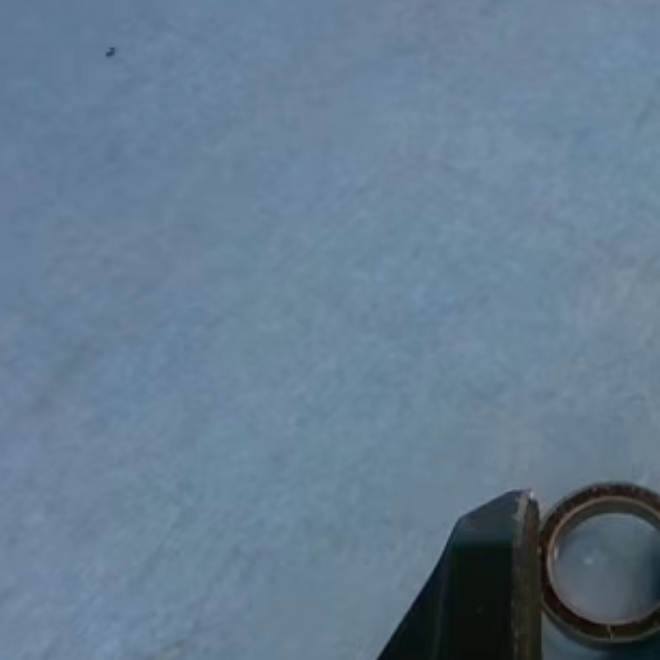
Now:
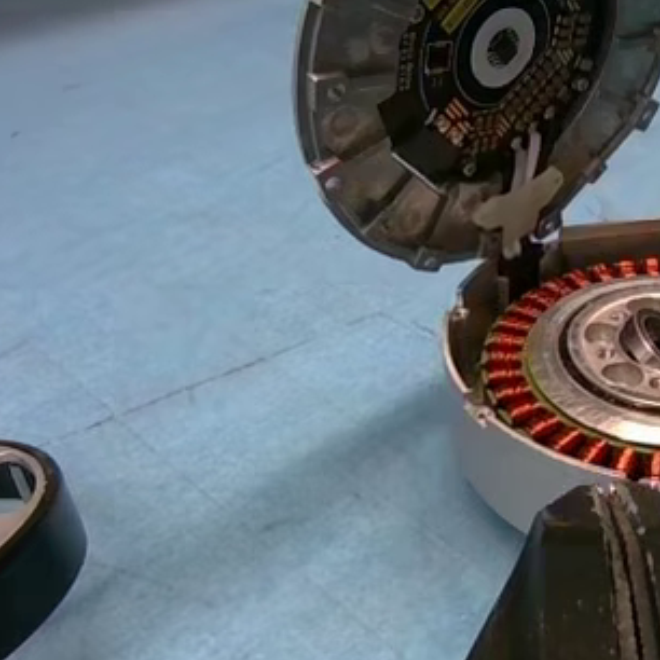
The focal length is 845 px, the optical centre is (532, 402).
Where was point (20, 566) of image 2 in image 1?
out of view
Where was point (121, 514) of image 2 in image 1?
out of view
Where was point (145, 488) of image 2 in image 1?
out of view
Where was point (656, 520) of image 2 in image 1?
on the gripper
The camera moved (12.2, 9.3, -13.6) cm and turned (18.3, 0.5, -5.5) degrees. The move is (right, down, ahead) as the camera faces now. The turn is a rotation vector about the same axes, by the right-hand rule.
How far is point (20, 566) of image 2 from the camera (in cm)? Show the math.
Match in image 1: out of view, so can't triangulate
Depth ≈ 13.4 cm
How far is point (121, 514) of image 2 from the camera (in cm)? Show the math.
Match in image 1: out of view, so can't triangulate
Depth ≈ 17.9 cm
